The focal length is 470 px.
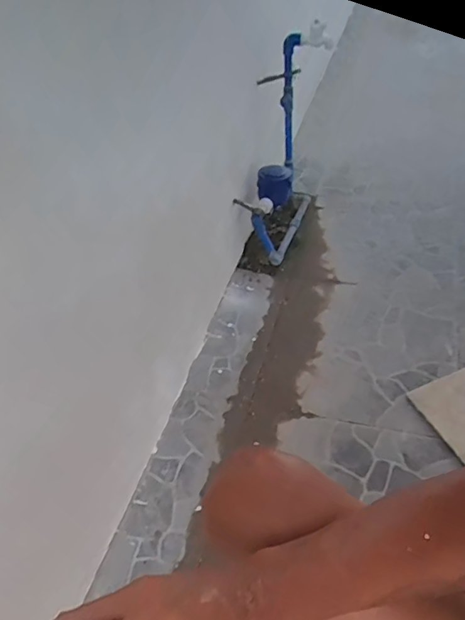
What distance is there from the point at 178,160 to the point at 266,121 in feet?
0.742

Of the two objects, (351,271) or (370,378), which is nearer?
(370,378)

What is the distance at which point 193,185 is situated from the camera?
114.1 cm

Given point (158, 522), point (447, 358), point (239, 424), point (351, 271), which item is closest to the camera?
point (158, 522)

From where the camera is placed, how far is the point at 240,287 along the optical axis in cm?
116.9

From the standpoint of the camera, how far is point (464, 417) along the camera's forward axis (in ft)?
3.454

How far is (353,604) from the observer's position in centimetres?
29.5

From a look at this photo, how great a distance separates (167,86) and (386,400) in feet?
2.756

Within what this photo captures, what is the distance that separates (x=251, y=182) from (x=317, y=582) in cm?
98.4

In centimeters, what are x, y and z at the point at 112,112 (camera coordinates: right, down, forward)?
(-29.0, -47.6, 113.4)

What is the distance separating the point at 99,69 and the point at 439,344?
1.004m

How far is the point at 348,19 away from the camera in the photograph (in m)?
1.293

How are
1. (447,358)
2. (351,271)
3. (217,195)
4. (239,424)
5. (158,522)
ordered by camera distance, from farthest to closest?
1. (351,271)
2. (217,195)
3. (447,358)
4. (239,424)
5. (158,522)

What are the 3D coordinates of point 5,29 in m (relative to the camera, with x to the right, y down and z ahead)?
(-0.516, -0.637, 1.072)

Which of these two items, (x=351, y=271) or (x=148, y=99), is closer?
(x=148, y=99)

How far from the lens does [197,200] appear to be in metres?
1.151

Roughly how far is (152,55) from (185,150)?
215 millimetres

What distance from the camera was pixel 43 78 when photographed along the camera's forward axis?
1125 millimetres

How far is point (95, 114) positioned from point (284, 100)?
1.498 ft

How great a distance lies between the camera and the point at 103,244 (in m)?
1.252

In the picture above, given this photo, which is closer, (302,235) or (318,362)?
(318,362)

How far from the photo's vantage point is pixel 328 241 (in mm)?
1254

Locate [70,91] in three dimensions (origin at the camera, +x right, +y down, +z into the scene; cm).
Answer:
(-39.6, -53.2, 114.7)
